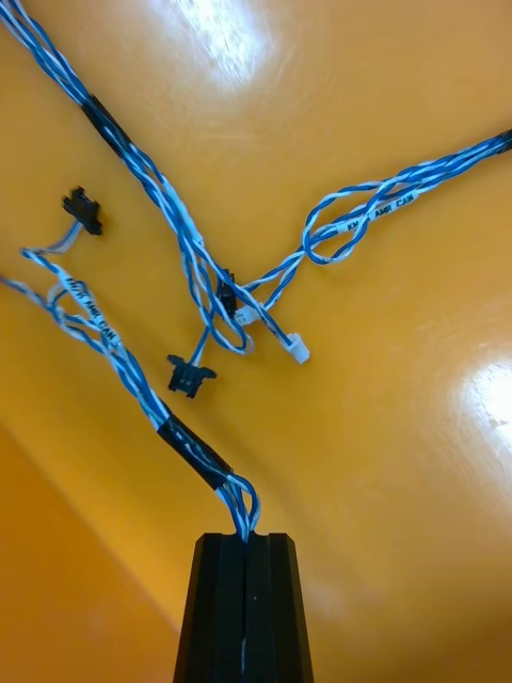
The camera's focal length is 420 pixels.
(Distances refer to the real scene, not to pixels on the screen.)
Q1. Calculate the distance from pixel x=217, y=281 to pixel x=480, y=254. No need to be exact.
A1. 76 mm

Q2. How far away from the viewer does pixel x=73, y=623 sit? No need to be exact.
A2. 129 mm

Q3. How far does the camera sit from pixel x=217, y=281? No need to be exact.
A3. 127 mm

